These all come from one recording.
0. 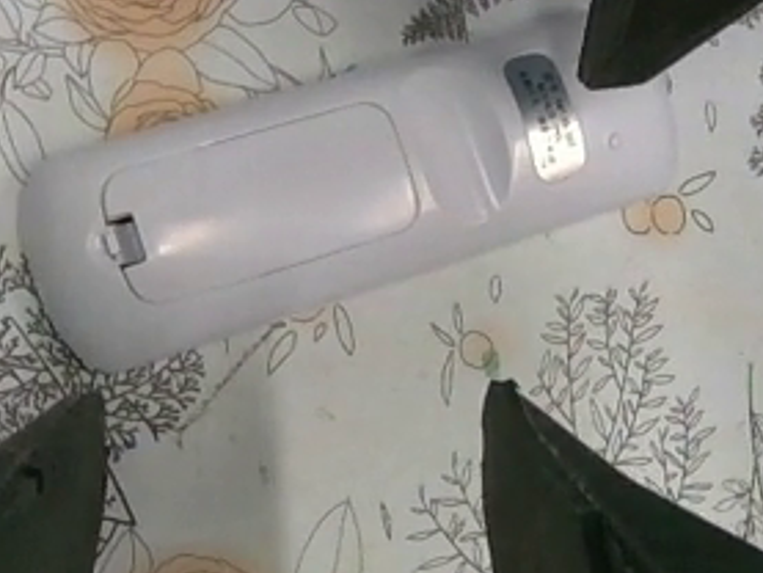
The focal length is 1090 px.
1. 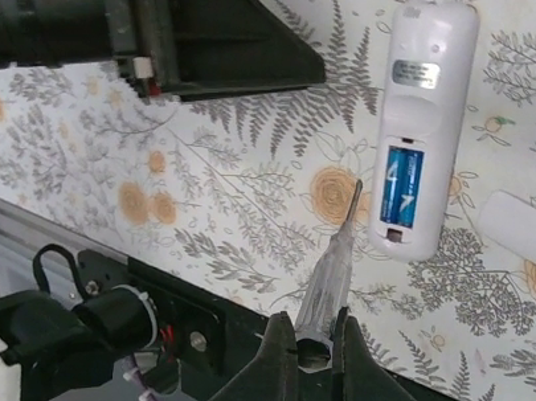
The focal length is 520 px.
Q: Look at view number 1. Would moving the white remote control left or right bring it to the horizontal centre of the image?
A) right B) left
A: B
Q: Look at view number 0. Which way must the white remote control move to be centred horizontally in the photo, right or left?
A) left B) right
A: B
